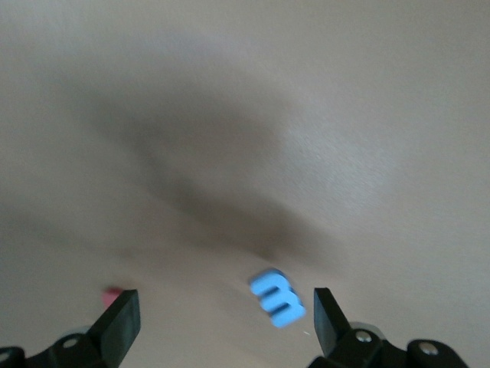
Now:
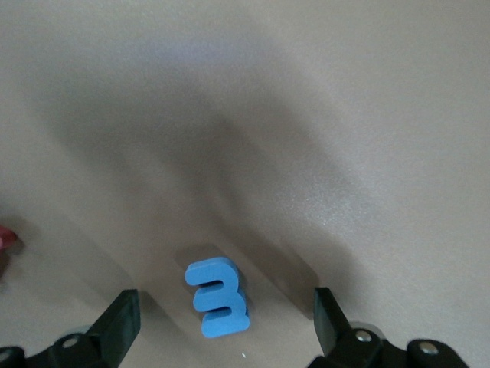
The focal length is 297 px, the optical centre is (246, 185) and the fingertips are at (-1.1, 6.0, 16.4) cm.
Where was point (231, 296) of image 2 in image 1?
[287, 295]
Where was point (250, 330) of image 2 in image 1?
[307, 315]
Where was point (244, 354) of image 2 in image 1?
[308, 332]
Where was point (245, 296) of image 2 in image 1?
[297, 292]
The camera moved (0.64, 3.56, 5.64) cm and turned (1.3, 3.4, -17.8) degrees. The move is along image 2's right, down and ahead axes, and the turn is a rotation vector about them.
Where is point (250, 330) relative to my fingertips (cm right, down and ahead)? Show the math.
Match in image 1: (307, 315)
Lens distortion: too large to triangulate
Depth ≈ 14.7 cm
Right of the camera = (x - centre x) · depth / focal length = (250 - 246) · 14.7 / 297 = 0.2 cm
Down from the camera = (y - centre y) · depth / focal length = (330 - 185) · 14.7 / 297 = 7.2 cm
Offset = (right, down, depth) - fingertips = (0.2, 7.2, 14.7) - (-1.1, 6.0, 16.4) = (1.3, 1.2, -1.7) cm
If I closed now, would that point be between the fingertips? maybe
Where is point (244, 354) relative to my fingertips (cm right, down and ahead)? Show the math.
Match in image 1: (308, 332)
Lens distortion: small
Corrected for the turn = (308, 332) rotated by (-1.3, -3.4, 17.8) degrees = (242, 349)
Parallax in y = 349 - 354 = -5 px, too small to triangulate
Depth ≈ 14.8 cm
Right of the camera = (x - centre x) · depth / focal length = (244 - 246) · 14.8 / 297 = -0.1 cm
Down from the camera = (y - centre y) · depth / focal length = (354 - 185) · 14.8 / 297 = 8.4 cm
Offset = (right, down, depth) - fingertips = (-0.1, 8.4, 14.8) - (-1.1, 6.0, 16.4) = (1.0, 2.4, -1.6) cm
If I closed now, would that point be between the fingertips? no
